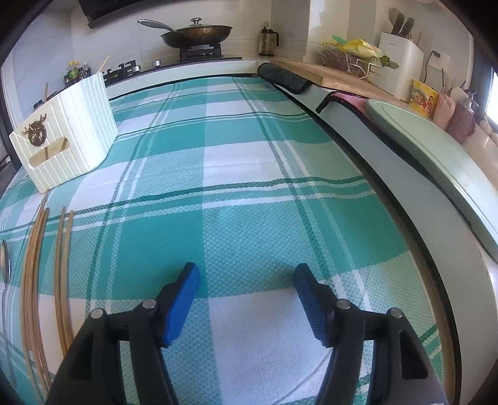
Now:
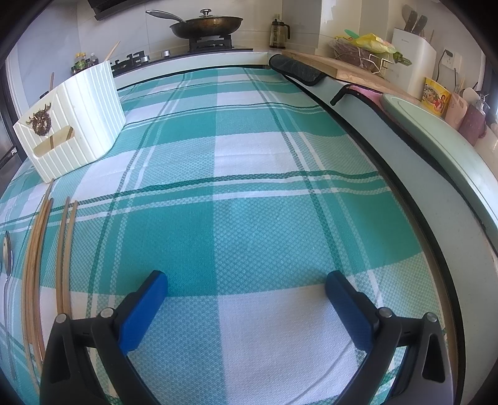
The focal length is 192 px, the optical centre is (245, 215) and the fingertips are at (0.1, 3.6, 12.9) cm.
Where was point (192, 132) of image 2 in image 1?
[182, 143]
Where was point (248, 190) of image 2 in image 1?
[236, 198]
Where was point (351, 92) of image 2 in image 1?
[335, 100]
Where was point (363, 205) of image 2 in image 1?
[347, 209]
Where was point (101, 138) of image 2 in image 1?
[94, 149]
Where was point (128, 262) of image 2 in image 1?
[124, 269]
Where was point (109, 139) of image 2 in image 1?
[102, 150]
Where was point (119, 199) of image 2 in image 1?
[113, 209]
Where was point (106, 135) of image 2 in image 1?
[99, 147]
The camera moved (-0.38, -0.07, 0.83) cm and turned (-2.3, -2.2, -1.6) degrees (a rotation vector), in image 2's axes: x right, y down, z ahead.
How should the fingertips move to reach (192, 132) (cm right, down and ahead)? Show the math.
Match in image 1: (182, 143)
Lens distortion: small
Corrected for the turn = (182, 143) rotated by (2.3, 2.2, 1.6) degrees = (191, 133)
Shift in x = 191 − 192 = -1 px, too small to triangulate
Depth by eye ≈ 21.5 cm
Right of the camera ≈ -6.6 cm
Down from the camera ≈ -10.2 cm
Offset = (right, down, depth) − fingertips = (-6.6, -10.2, 21.5) − (0.1, 3.6, 12.9) = (-6.7, -13.8, 8.6) cm
Would the fingertips close on that exact spot? no
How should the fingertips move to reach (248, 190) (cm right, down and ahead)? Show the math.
Match in image 1: (236, 198)
Lens distortion: small
Corrected for the turn = (236, 198) rotated by (2.3, 2.2, 1.6) degrees = (244, 190)
Shift in x = 244 − 248 = -4 px, too small to triangulate
Depth by eye ≈ 15.4 cm
Right of the camera = (x − centre x) × depth ÷ focal length = (248 − 245) × 15.4 ÷ 192 = 0.2 cm
Down from the camera = (y − centre y) × depth ÷ focal length = (190 − 215) × 15.4 ÷ 192 = -2.0 cm
Offset = (right, down, depth) − fingertips = (0.2, -2.0, 15.4) − (0.1, 3.6, 12.9) = (0.1, -5.6, 2.5) cm
Would the fingertips close on that exact spot? no
